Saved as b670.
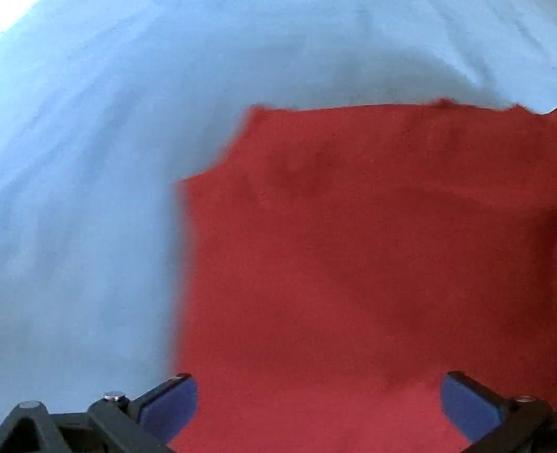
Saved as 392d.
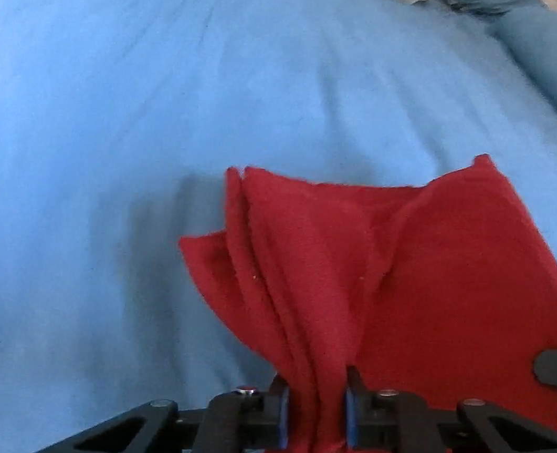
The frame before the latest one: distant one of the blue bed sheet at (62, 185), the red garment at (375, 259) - The blue bed sheet
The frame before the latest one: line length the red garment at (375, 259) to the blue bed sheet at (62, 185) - 0.237 metres
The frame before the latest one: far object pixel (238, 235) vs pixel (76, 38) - Pixel (76, 38)
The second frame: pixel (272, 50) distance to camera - 0.444 metres
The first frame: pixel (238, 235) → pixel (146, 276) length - 0.061 metres
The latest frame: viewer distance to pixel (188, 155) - 0.291 metres
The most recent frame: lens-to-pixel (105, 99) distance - 0.312 metres
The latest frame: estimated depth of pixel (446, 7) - 0.953 metres
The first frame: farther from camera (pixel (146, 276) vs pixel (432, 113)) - Pixel (432, 113)
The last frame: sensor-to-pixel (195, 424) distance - 0.089 metres
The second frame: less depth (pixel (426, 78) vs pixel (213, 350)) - Pixel (213, 350)
